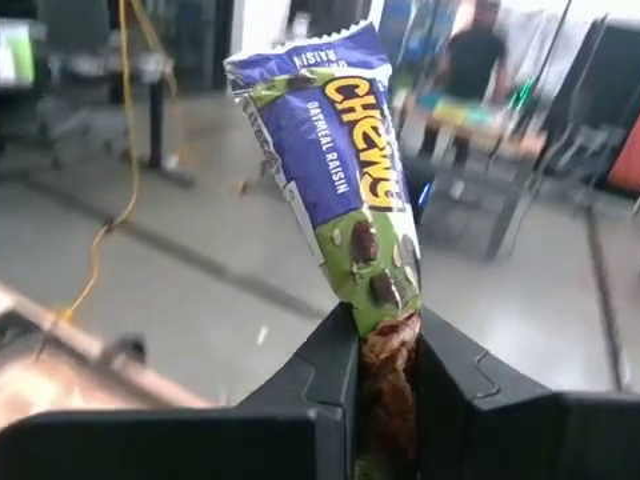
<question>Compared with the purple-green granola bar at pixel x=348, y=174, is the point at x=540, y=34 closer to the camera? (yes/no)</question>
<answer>No</answer>
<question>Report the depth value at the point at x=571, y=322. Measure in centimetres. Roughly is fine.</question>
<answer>The depth is 250 centimetres.</answer>
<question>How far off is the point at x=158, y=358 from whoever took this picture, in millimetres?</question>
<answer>It's roughly 1765 millimetres from the lens.</answer>
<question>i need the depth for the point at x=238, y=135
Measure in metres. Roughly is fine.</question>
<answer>It's about 4.38 metres away.</answer>
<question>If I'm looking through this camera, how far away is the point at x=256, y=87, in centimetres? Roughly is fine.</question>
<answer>Depth: 10 centimetres.</answer>
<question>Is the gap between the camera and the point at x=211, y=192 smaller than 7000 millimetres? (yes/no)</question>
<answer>Yes</answer>
